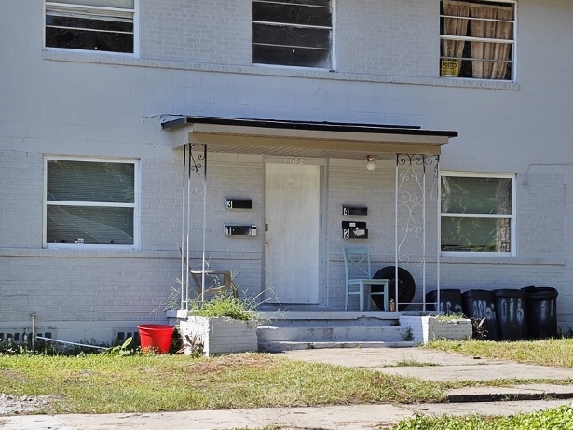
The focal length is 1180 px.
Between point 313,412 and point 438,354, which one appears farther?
point 438,354

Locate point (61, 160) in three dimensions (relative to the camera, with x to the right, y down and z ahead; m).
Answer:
(-3.27, -0.79, 17.03)

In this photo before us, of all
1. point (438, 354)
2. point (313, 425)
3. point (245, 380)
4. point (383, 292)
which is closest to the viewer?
point (313, 425)

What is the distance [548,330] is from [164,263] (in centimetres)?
628

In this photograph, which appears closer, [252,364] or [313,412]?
[313,412]

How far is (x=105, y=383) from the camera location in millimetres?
12454

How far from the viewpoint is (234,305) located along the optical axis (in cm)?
1588

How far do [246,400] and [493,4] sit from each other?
433 inches

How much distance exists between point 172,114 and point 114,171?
122cm

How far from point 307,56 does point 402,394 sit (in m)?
8.38

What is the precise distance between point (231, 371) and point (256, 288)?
4426mm

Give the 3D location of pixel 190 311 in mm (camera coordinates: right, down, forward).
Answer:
(-1318, 1315, 16176)

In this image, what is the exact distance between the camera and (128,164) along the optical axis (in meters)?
17.4

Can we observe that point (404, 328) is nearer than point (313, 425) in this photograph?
No

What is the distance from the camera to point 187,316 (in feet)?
53.5

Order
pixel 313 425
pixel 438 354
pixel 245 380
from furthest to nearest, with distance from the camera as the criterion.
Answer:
1. pixel 438 354
2. pixel 245 380
3. pixel 313 425

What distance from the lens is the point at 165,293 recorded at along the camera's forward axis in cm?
1739

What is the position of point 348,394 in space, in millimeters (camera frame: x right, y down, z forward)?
(586, 1692, 11288)

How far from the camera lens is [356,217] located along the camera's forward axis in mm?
18599

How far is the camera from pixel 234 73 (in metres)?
18.0

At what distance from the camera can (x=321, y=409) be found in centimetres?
1057

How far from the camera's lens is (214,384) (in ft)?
40.2

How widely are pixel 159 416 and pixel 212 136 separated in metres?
6.97
